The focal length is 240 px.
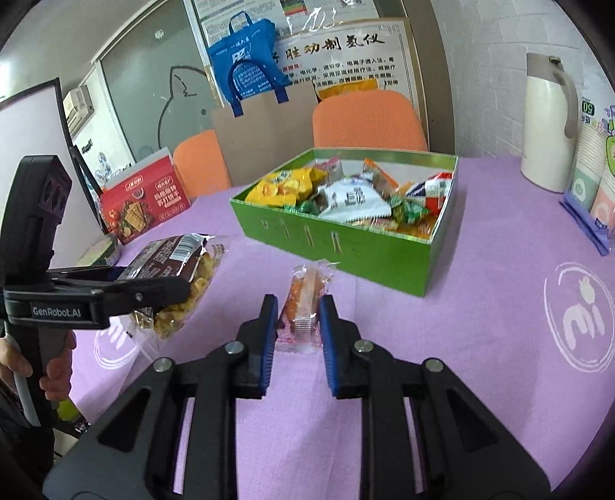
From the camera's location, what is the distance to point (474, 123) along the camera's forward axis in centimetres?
61.1

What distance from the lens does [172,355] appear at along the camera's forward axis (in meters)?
0.215

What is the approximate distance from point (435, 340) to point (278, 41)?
114.7 cm

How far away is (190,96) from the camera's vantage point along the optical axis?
1009 mm

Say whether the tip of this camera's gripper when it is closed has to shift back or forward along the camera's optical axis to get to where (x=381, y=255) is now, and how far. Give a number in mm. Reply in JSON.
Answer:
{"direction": "forward", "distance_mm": 70}

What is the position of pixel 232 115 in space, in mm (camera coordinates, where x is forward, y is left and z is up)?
(782, 243, 481)

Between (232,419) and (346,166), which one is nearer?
(232,419)

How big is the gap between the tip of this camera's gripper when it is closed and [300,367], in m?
0.086

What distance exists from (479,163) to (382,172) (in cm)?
24.9

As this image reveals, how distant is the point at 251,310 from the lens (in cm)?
24.6

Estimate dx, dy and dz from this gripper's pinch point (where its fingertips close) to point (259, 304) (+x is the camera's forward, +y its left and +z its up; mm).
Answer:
(120, 42, -32)

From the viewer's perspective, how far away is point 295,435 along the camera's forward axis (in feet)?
0.431

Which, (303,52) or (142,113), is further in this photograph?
(142,113)

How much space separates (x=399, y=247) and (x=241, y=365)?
0.155 m

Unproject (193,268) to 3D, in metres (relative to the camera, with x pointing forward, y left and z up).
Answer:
(0.158, 0.074, -0.019)

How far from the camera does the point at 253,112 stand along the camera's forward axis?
0.769 m

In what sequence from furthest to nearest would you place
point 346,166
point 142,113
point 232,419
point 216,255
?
point 142,113, point 346,166, point 216,255, point 232,419

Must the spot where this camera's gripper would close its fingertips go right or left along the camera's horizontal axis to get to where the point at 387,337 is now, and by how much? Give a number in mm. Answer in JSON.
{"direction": "right", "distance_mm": 76}

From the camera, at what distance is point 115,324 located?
27.7cm

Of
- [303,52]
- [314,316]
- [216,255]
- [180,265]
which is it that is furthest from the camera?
[303,52]

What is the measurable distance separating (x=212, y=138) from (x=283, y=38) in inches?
21.92

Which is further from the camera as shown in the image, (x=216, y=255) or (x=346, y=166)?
(x=346, y=166)

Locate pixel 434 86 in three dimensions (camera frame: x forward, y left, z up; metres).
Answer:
(0.731, -0.598, 0.677)

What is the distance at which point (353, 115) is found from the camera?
0.648 meters

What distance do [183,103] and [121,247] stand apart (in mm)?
959

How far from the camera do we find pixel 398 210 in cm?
23.6

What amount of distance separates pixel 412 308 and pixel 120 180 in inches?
27.00
